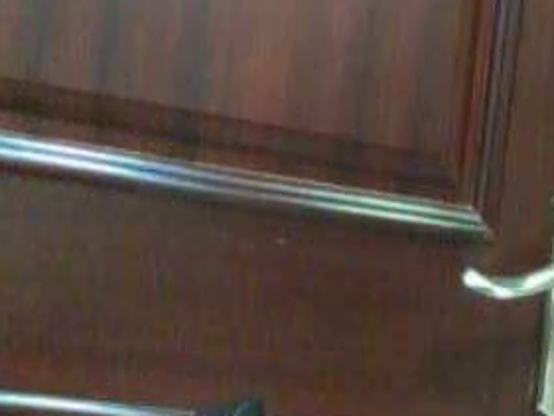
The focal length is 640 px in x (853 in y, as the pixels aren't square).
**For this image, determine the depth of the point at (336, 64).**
46.4 cm

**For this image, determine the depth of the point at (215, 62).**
46.5 cm

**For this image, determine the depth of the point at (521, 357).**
47.3 cm

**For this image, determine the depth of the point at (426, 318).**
47.3 cm

